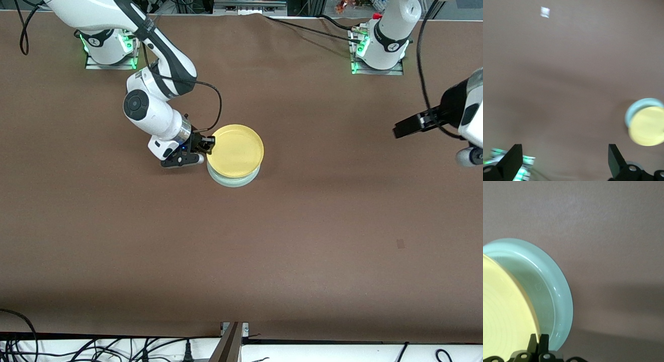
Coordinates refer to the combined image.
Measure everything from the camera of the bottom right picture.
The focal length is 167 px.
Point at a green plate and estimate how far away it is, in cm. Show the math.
Location: (542, 288)
Opposite edges: (504, 238), (570, 330)
Span in pixels = √((570 - 504)² + (330 - 238)²) = 113 px
Real span ≈ 14.7 cm
Distance from the camera = focal length · real span / span in pixels = 167 · 14.7 / 113 = 21.7 cm
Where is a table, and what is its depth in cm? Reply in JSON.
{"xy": [627, 232], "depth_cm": 17.0}
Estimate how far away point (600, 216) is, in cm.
17.6
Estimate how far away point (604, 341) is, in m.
0.200
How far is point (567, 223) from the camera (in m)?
0.190
